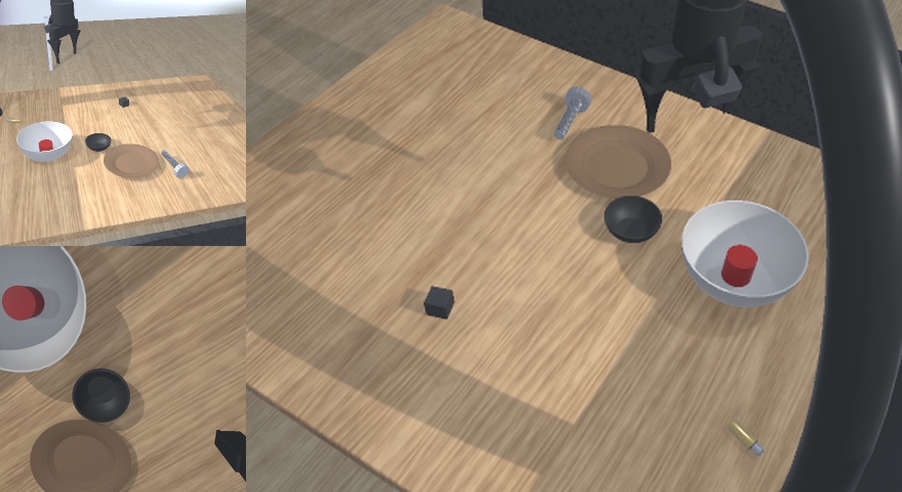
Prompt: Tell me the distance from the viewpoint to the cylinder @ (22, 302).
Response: 325 mm

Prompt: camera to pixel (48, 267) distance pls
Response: 348 mm

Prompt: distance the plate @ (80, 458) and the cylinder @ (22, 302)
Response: 293 mm

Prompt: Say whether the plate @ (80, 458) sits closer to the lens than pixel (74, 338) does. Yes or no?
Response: no

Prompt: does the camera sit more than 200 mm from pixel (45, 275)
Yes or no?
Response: yes

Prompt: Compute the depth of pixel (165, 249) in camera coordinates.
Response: 361 mm

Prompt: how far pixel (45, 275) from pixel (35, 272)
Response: 16 mm

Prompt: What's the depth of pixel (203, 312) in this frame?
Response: 391 mm

